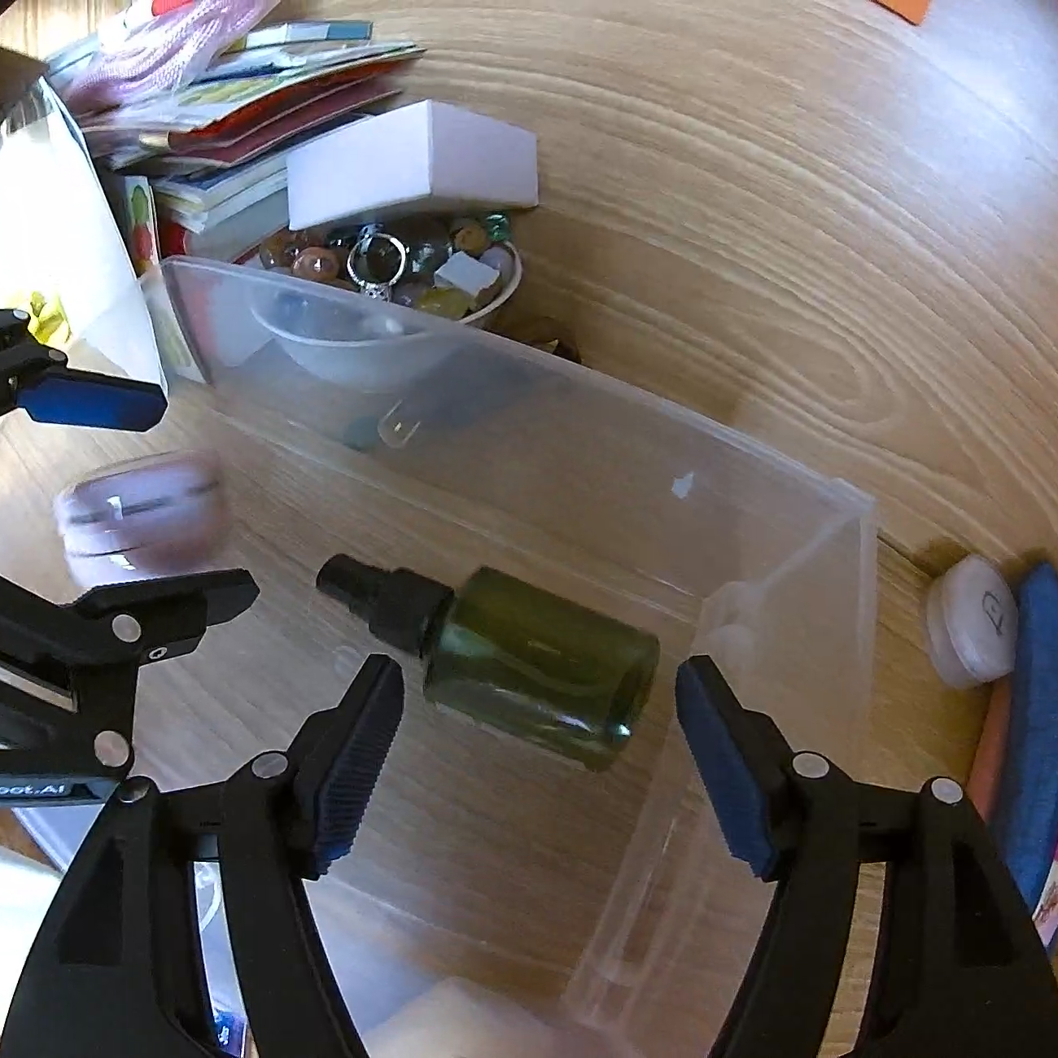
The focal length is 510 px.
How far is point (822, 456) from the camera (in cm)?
20.8
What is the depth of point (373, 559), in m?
0.168
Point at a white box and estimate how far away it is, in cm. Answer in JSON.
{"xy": [429, 155], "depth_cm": 11.5}
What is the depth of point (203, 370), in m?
0.184
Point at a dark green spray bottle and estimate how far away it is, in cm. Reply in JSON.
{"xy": [537, 666], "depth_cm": 11.2}
